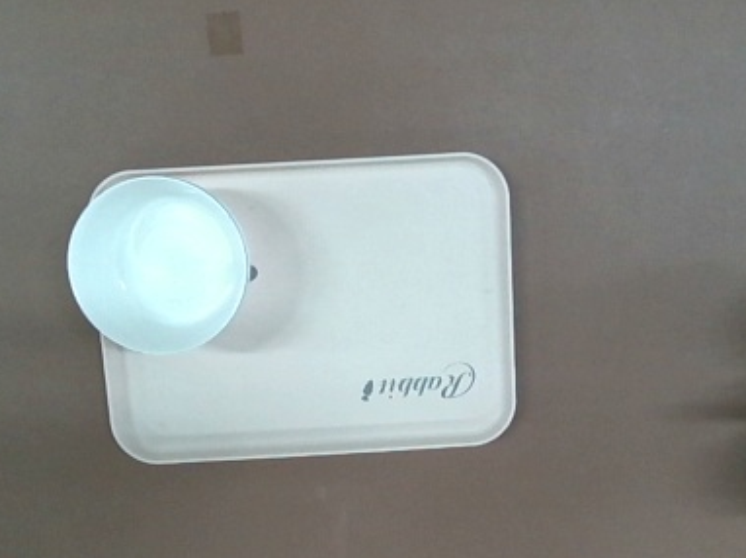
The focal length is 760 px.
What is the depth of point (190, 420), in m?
0.58
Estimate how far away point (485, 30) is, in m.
0.54
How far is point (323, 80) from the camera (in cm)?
54.7
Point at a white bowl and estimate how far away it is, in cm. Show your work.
Location: (155, 248)
Edges: (69, 264), (248, 264)
Size in pixels = 248 - 69 = 179 px
True size ~ 11.8 cm
Depth = focal length * true size / size in pixels = 760 * 11.8 / 179 = 50.1 cm
